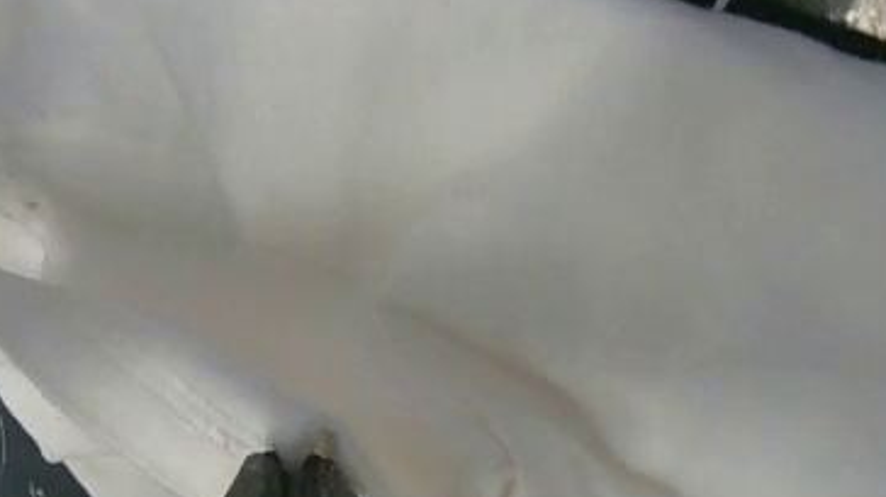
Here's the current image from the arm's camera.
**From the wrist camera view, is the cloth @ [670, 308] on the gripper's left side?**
No

